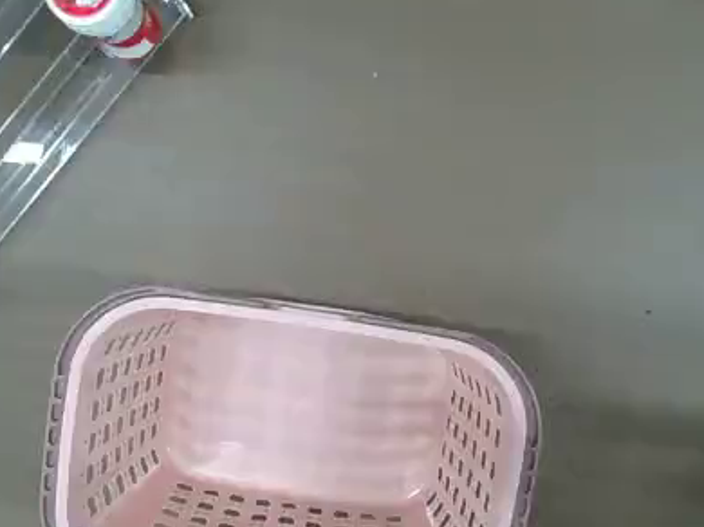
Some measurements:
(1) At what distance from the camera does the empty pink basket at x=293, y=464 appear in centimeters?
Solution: 59.1
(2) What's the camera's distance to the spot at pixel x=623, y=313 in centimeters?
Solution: 59.7
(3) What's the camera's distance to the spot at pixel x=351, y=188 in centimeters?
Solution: 59.0
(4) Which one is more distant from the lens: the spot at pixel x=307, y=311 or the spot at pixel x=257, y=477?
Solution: spot at pixel x=257, y=477
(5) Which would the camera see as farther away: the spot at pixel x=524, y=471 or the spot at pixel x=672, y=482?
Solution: spot at pixel x=672, y=482
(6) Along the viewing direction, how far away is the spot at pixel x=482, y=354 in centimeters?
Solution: 42.1
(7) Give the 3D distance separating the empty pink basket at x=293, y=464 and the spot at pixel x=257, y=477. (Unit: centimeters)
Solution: 3.3
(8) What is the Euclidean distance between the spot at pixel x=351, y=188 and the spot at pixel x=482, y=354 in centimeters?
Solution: 22.0
